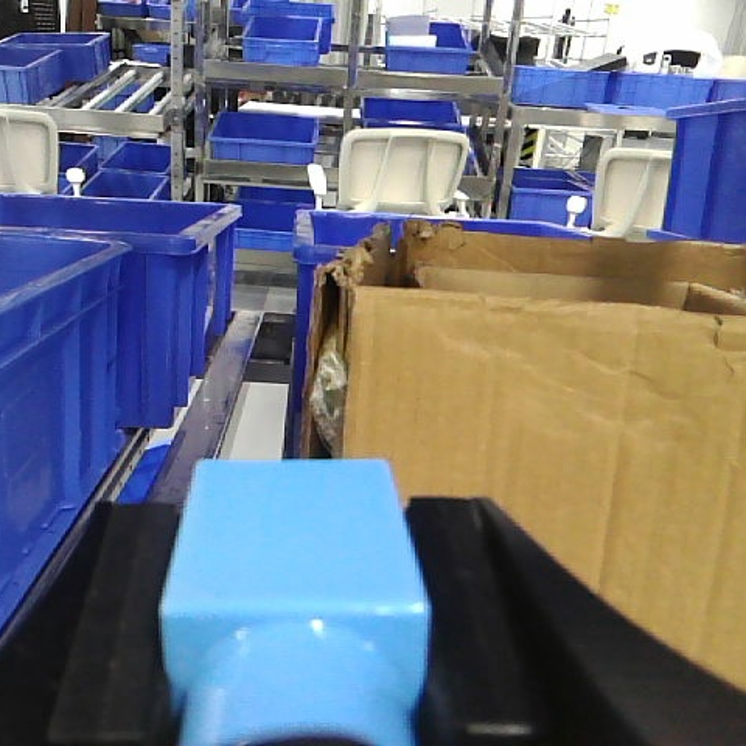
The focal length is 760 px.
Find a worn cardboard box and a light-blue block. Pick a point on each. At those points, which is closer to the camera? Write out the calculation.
Worn cardboard box: pixel (622, 426), depth ≈ 28.0 cm
Light-blue block: pixel (297, 610), depth ≈ 8.3 cm
Compare the depths: 8.3 < 28.0
Answer: light-blue block
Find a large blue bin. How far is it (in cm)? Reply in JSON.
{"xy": [181, 263], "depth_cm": 64.3}
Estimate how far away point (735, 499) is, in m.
0.282
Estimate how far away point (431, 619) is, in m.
0.088
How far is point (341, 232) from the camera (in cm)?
100.7
